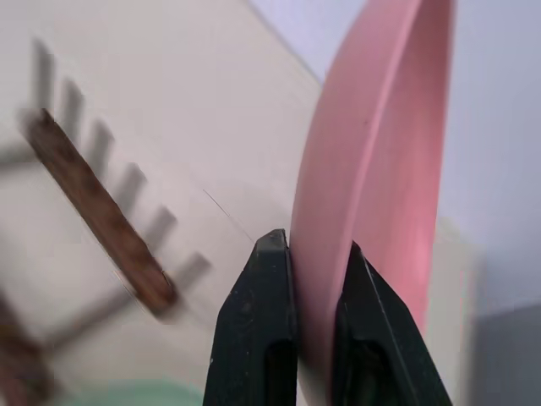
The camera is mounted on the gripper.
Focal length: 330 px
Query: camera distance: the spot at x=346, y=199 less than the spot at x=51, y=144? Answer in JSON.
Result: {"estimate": true}
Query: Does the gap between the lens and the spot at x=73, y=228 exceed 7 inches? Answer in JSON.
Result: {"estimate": true}
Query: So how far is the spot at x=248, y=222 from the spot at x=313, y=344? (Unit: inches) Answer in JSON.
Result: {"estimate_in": 11.6}
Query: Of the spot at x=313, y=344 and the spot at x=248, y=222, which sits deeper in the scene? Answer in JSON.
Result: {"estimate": "spot at x=248, y=222"}
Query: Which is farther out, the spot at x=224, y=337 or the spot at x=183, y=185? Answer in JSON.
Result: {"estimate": "spot at x=183, y=185"}
